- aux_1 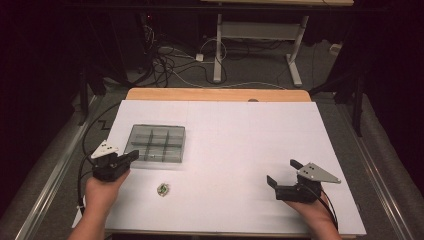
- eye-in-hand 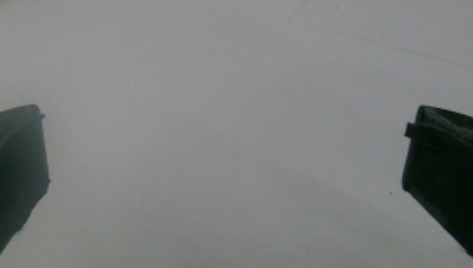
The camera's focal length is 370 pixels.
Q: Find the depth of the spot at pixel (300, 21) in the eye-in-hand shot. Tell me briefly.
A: About 28.3 centimetres.
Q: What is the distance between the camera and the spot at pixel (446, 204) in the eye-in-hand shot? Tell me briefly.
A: It's about 8.3 centimetres away.
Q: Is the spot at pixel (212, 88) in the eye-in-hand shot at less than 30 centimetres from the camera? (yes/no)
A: yes
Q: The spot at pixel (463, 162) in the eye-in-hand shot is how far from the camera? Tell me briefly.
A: Looks like 7.8 centimetres.
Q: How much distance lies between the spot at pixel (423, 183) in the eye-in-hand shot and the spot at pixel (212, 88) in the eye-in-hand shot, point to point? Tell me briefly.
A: Around 14.9 centimetres.
